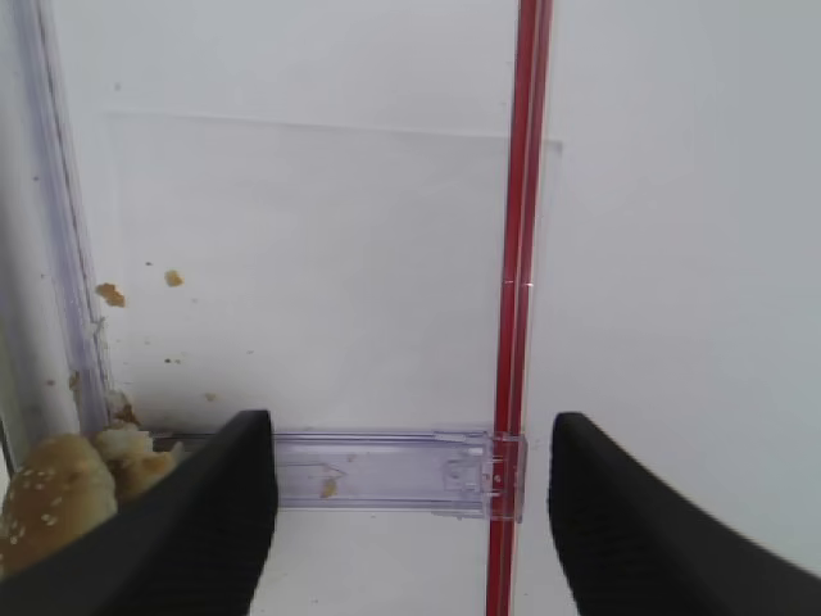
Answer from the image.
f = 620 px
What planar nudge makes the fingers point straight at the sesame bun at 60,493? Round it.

Left by 10 centimeters; down by 4 centimeters

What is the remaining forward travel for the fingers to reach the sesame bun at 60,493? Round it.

4 centimeters

